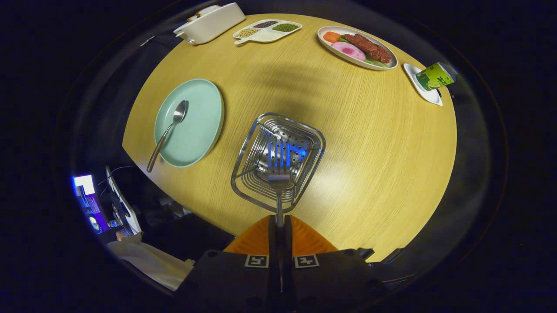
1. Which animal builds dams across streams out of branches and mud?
Beavers build dams out of branches and mud.
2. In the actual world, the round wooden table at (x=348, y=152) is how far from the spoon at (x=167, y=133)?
about 38.8 cm
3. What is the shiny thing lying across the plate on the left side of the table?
It's a metal spoon.
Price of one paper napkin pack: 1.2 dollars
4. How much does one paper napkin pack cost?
One paper napkin pack costs 1.2 dollars.
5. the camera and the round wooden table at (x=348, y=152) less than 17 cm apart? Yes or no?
no
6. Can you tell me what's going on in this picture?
A gripper holds a fork over a metal wire basket on a light wooden table, with a plate, a dish of food and a few other items set around it.
